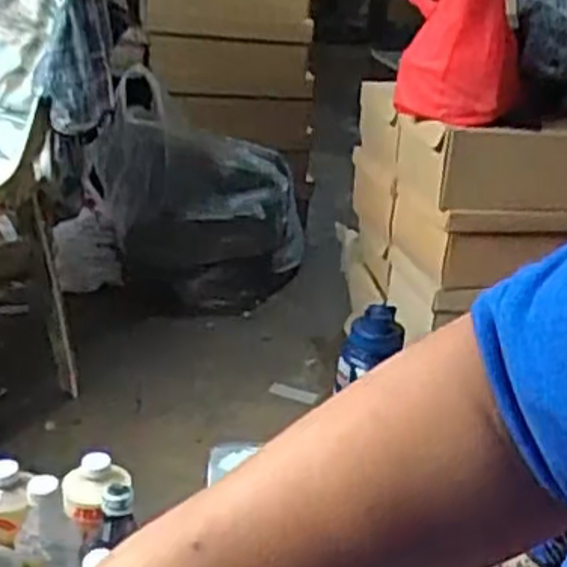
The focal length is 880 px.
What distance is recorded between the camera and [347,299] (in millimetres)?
1563

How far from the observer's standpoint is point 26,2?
1.182 m

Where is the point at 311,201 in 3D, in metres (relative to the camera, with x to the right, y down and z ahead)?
(0.068, -0.195, 2.096)

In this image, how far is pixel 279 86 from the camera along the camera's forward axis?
192.7cm

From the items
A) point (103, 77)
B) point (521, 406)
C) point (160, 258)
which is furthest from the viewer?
point (160, 258)

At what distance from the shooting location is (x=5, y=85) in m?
1.199

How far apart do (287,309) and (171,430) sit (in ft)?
1.176

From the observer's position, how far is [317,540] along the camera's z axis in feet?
1.021

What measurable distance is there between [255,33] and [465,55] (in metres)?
0.927

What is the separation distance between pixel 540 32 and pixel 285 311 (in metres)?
0.705

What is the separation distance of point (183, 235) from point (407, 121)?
0.640 m

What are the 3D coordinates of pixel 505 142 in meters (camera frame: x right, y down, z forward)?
(0.271, -0.172, 1.051)

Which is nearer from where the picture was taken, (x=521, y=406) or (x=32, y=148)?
(x=521, y=406)

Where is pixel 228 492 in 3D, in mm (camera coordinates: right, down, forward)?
(-20, 77, 323)

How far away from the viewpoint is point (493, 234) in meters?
1.100

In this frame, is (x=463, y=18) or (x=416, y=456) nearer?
(x=416, y=456)

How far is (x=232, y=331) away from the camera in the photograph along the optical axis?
1585 millimetres

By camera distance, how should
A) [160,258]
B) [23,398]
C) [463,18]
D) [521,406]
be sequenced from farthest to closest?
[160,258], [23,398], [463,18], [521,406]

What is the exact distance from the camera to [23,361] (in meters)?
1.445

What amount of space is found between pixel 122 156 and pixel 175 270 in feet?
0.742

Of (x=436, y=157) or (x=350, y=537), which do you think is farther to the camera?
(x=436, y=157)

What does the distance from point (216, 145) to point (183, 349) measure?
16.07 inches

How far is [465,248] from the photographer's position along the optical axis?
3.597 ft
